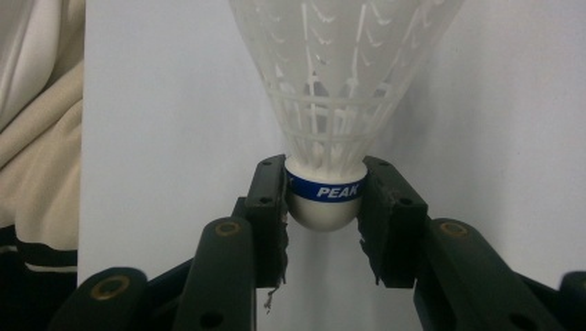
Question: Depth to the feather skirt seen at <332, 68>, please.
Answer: Roughly 5.5 cm

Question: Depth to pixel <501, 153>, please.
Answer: Roughly 13.4 cm

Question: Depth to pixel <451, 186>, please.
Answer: Roughly 13.4 cm

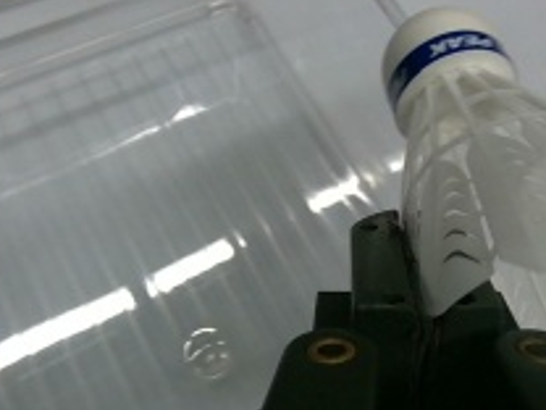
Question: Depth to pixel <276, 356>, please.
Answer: Roughly 18.3 cm

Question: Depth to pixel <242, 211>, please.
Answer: Roughly 20.2 cm

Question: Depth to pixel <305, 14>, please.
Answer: Roughly 23.6 cm

